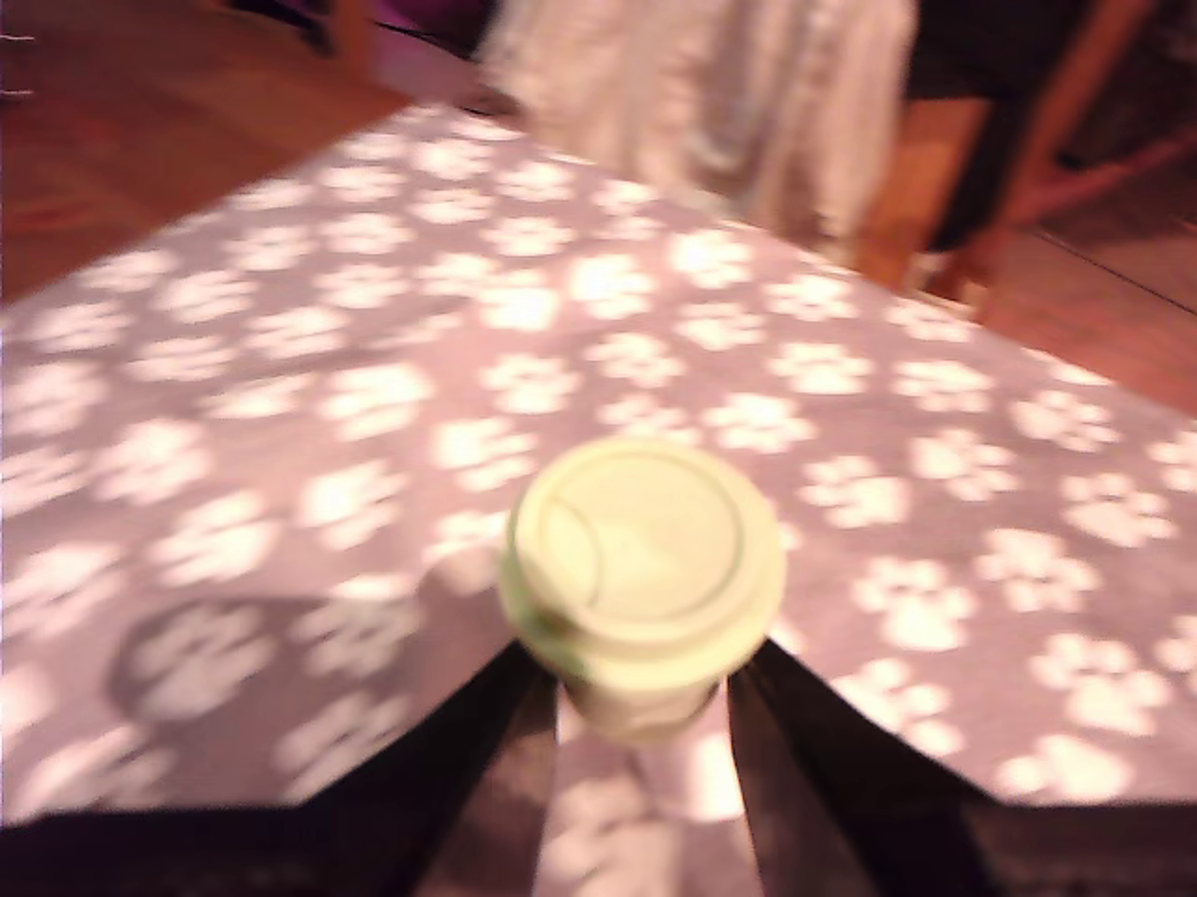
In this image, is the cup at 644,634 narrower than 70 millimeters? (Y/N)
Y
Camera-to-cup at 644,634 range (millimeters)? A rough figure will do. Just the number.
91
